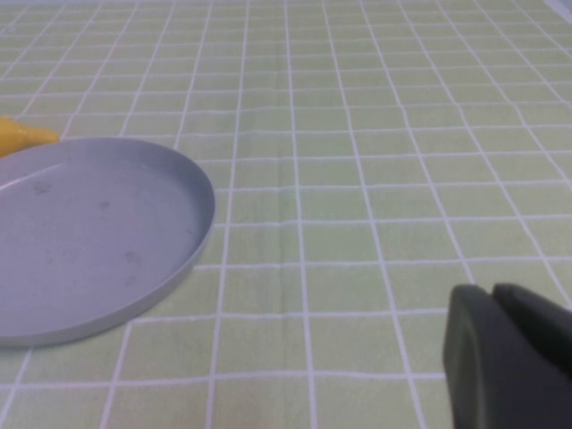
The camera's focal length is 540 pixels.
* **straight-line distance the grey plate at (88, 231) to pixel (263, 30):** 0.433 metres
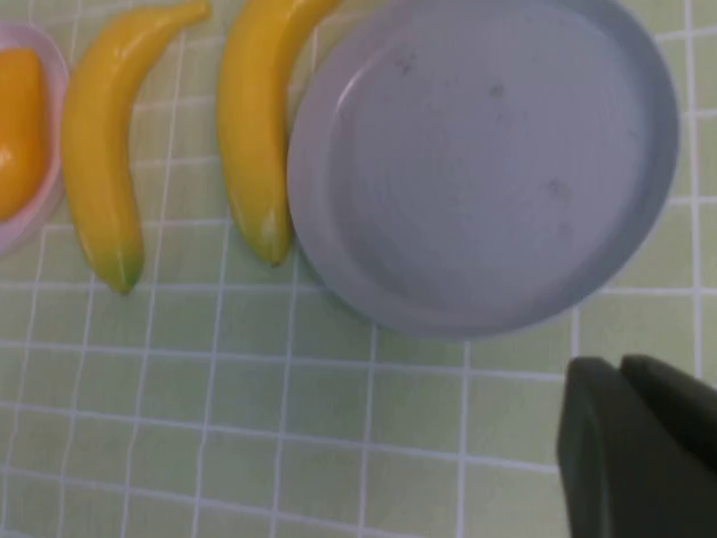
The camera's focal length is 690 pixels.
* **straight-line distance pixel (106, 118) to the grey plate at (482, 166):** 0.233 metres
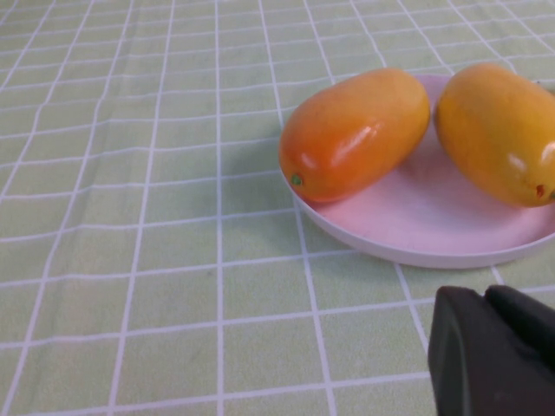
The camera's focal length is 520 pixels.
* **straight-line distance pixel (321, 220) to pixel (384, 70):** 0.113 metres
